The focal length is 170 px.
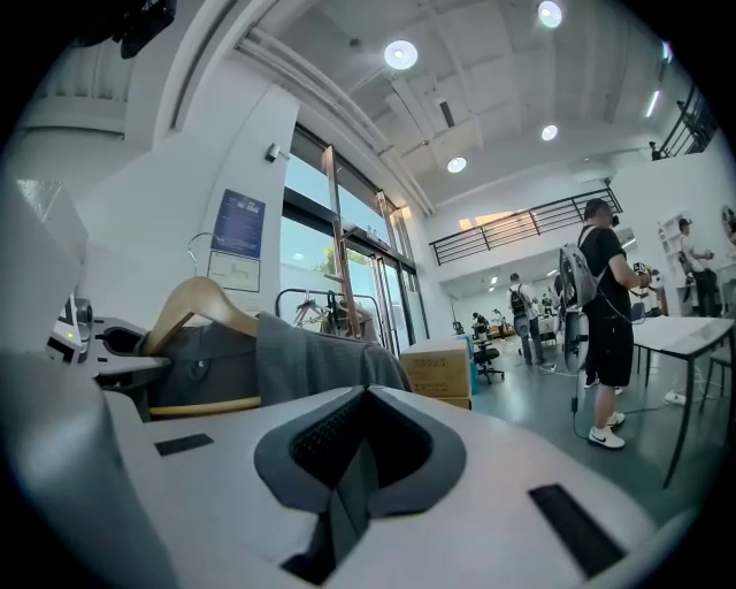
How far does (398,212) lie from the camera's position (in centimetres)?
462.8

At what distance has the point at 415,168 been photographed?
4.313m

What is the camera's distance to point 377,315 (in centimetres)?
177.2

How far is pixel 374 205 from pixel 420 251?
1642mm

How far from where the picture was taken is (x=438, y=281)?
195.47 inches

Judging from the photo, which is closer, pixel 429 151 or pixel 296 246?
pixel 296 246

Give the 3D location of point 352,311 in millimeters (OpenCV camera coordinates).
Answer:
(-66, 54, 727)

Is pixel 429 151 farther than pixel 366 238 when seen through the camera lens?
Yes

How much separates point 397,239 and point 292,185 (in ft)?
9.378

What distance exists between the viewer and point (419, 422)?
67 mm

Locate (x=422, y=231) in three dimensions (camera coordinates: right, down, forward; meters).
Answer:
(1.658, -2.030, 4.954)

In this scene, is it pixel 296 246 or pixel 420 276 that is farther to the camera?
pixel 420 276

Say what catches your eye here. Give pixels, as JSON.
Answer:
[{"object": "garment", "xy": [312, 358]}, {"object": "hanger", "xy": [197, 303]}]

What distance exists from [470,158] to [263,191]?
231.11 inches

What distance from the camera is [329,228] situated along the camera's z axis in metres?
2.052

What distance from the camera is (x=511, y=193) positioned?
385.5 centimetres

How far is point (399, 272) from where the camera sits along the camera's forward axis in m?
3.411

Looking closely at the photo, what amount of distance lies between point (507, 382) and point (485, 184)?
5.527 meters
